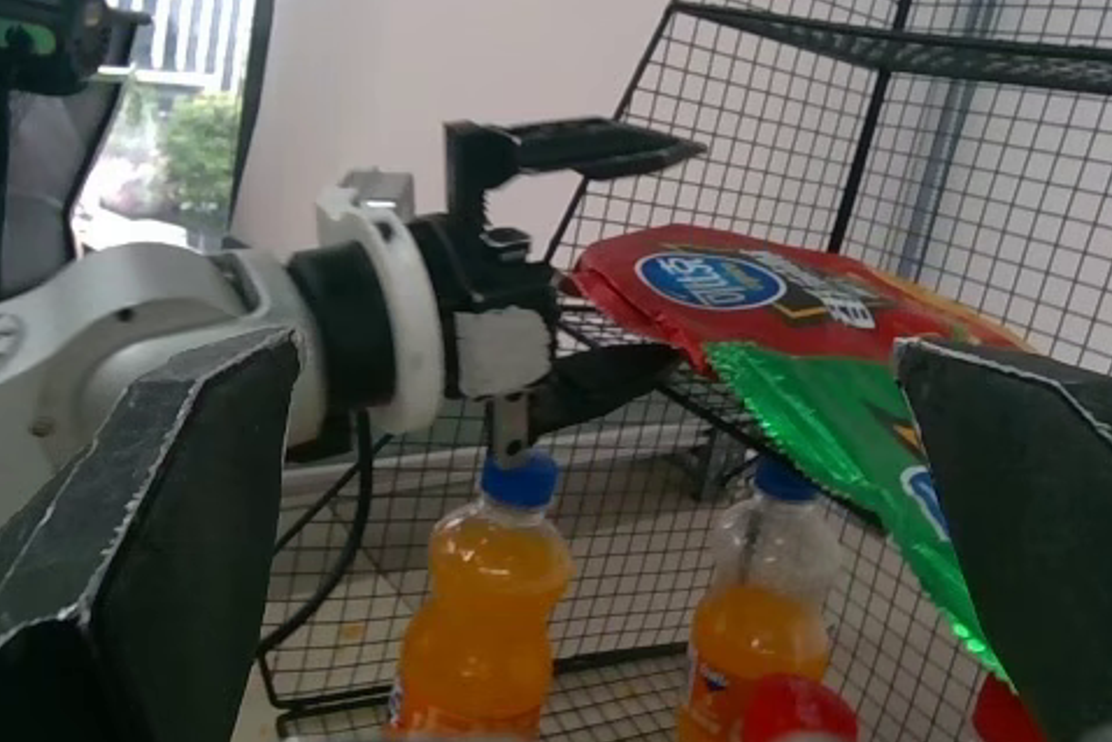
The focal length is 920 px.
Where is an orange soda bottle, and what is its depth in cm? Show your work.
Position in the image: (475, 654)
Edge pixels: (431, 587), (552, 611)
Apparent size = √((552 − 431)² + (611 − 587)²) = 123 px
Physical size ≈ 4.7 cm
Distance from the camera = focal length × physical size ÷ apparent size = 920 × 4.7 ÷ 123 = 35.2 cm
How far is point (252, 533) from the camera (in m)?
0.083
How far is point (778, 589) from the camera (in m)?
0.401
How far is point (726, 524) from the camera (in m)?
0.423
